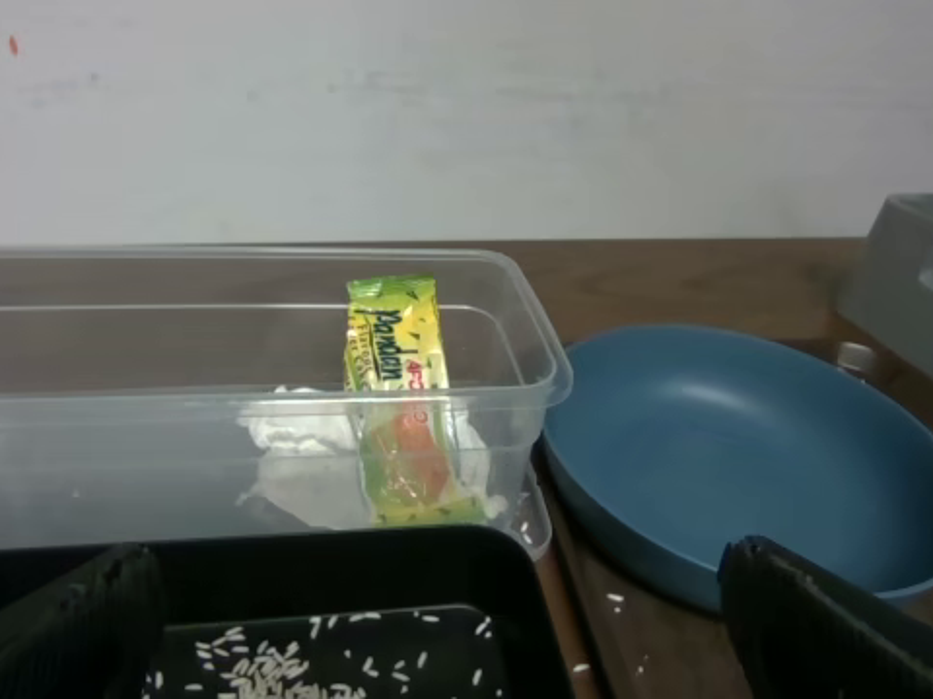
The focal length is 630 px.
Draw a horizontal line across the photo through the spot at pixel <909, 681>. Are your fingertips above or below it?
Above.

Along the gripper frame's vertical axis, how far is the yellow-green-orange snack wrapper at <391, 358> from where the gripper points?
70 mm down.

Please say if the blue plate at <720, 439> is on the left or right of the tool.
Right.

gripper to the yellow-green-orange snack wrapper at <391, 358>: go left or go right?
Left.

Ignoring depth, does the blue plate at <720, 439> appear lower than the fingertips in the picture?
No.

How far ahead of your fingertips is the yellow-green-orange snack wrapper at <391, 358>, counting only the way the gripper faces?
About 210 mm.

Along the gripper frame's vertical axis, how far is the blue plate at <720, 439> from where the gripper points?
140 mm down.

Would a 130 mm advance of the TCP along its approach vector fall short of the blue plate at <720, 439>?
Yes.

